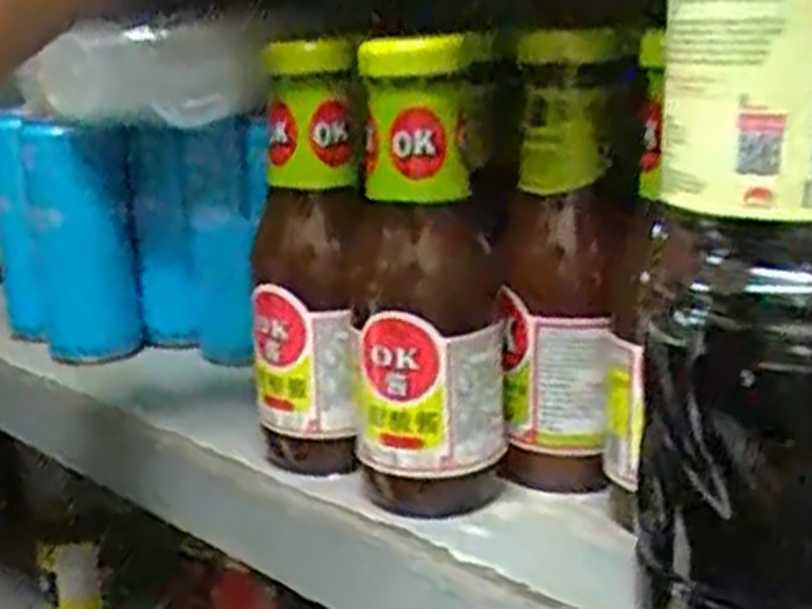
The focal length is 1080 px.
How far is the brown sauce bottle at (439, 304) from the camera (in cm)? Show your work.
Opposite edges: (414, 36), (433, 517)
Real span ≈ 18.8 cm
Span in the image = √((433 − 414)² + (517 − 36)²) = 481 px
Depth = focal length × real span ÷ span in the image = 1080 × 18.8 ÷ 481 = 42.2 cm
